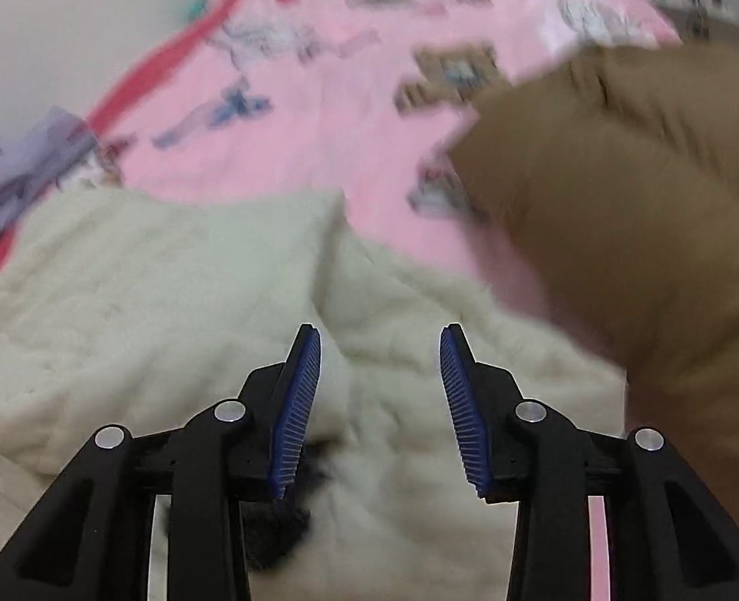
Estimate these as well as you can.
| closest to lens, pixel (297, 346) or pixel (612, 192) | pixel (297, 346) |
| closer: pixel (419, 176) or pixel (335, 49) | pixel (419, 176) |
| Distance (pixel (419, 176), pixel (612, 192)) | 8.5 in |
| camera depth of pixel (714, 154) | 5.8 in |
